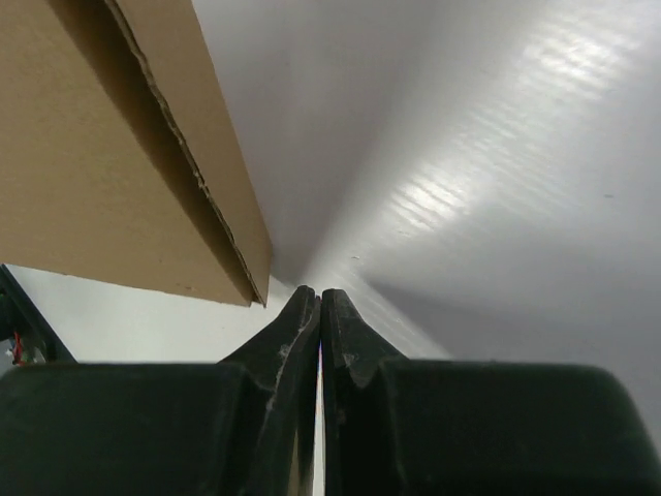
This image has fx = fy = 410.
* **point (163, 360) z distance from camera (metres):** 0.291
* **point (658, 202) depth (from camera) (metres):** 0.103
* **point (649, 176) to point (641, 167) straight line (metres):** 0.003
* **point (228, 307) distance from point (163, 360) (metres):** 0.103
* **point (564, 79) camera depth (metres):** 0.108
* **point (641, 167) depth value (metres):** 0.103
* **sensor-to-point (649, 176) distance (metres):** 0.103
